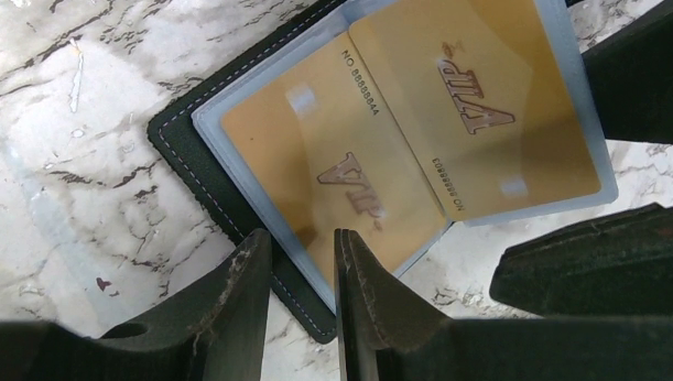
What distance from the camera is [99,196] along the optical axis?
0.459 ft

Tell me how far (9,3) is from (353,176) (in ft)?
0.36

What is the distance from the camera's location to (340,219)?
0.17m

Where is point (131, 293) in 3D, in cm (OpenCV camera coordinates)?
(-6.5, 3.2, 14.9)

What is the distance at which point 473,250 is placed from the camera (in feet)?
0.70

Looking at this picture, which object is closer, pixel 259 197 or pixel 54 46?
pixel 54 46

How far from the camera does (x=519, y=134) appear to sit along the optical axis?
0.15m

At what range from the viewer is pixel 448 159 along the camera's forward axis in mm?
171

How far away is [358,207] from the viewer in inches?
6.69

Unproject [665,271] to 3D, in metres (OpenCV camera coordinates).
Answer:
(0.060, 0.015, 0.088)

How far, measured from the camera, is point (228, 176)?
5.87 inches

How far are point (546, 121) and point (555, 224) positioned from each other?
4.08 inches

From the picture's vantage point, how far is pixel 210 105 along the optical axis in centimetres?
14.0

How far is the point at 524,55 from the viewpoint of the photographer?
138 mm

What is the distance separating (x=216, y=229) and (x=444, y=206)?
86mm

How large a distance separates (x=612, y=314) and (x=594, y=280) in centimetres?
1.1

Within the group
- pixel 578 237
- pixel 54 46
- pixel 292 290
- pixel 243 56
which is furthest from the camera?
pixel 292 290

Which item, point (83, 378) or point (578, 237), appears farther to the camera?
point (578, 237)

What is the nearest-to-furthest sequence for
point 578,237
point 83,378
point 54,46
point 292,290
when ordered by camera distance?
point 83,378 < point 578,237 < point 54,46 < point 292,290

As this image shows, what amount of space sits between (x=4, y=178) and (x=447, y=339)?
136 mm

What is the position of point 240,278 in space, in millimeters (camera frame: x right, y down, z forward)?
(-20, 18, 100)

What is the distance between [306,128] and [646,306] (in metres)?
0.10
